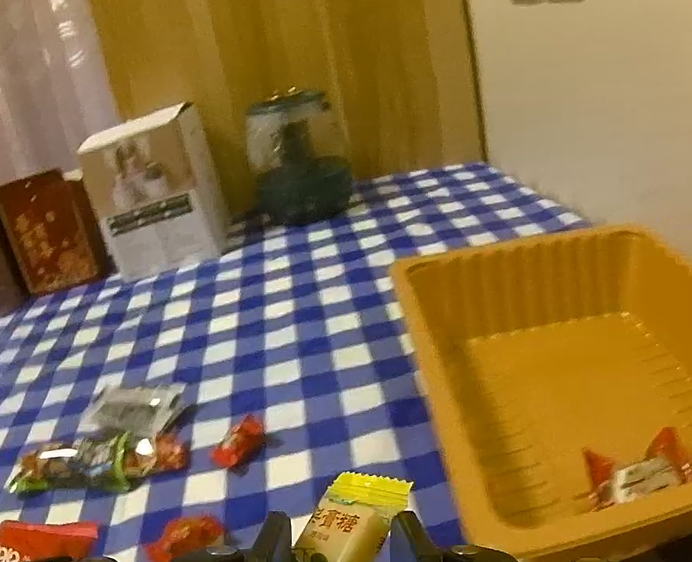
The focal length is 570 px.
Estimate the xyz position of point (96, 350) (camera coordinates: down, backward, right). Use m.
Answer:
(0.064, -0.547, -0.254)

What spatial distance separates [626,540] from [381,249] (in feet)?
1.454

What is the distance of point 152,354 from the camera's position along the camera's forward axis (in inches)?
20.25

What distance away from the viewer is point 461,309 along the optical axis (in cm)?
42.5

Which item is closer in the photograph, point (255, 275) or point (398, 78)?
point (255, 275)

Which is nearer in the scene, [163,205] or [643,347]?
[643,347]

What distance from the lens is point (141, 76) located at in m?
0.727

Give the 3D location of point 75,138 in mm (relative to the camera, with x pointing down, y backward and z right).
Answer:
(-447, -1533, -778)

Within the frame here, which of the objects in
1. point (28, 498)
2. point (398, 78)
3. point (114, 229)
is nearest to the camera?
point (28, 498)

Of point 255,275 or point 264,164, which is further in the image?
point 264,164

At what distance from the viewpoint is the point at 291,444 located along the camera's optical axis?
1.188ft

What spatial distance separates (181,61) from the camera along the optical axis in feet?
2.398

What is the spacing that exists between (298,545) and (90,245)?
66.9cm

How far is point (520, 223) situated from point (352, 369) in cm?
30.2

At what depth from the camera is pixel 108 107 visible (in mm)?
1495

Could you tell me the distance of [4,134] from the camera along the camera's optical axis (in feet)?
4.727

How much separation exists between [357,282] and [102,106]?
4.174 ft

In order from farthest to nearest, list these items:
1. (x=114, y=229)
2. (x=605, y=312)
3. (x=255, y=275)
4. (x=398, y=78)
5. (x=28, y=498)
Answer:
(x=398, y=78) → (x=114, y=229) → (x=255, y=275) → (x=605, y=312) → (x=28, y=498)

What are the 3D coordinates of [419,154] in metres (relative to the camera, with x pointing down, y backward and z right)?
(-0.192, -0.848, 0.109)

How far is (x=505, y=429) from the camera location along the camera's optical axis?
0.335 metres

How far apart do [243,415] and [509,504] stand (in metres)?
0.203

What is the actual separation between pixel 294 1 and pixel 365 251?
1.247ft

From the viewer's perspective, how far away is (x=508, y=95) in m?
0.732
